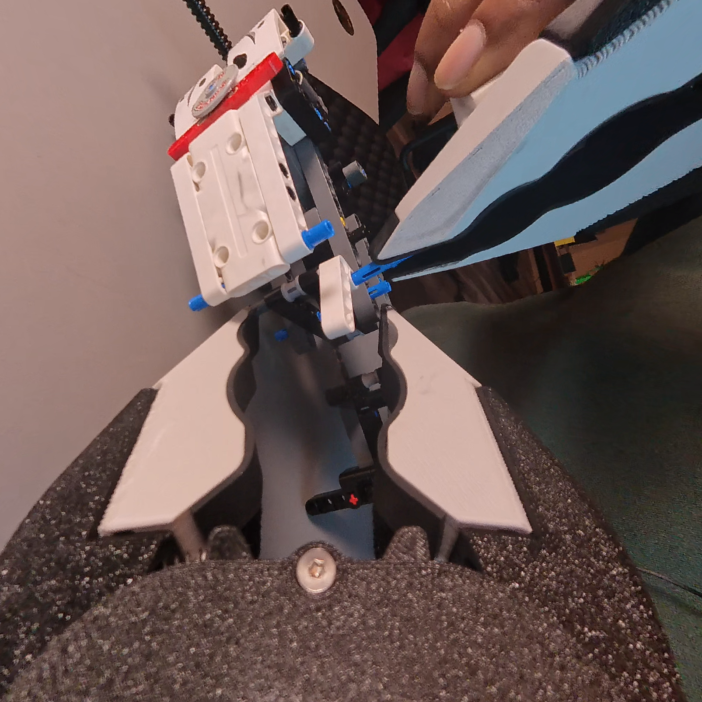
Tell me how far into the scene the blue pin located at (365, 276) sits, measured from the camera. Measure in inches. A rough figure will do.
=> About 5 inches from the camera.
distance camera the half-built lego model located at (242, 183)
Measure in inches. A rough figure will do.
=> The camera is 4 inches from the half-built lego model located at (242, 183).
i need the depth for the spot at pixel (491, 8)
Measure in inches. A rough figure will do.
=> The depth is 4 inches.
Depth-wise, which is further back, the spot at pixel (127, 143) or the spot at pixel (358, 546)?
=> The spot at pixel (358, 546) is the more distant one.
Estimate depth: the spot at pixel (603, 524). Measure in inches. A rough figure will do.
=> 3 inches, roughly.
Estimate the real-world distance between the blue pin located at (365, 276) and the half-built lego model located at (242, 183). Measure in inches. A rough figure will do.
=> Close to 2 inches.
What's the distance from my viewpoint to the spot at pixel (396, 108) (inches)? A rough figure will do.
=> Around 35 inches.
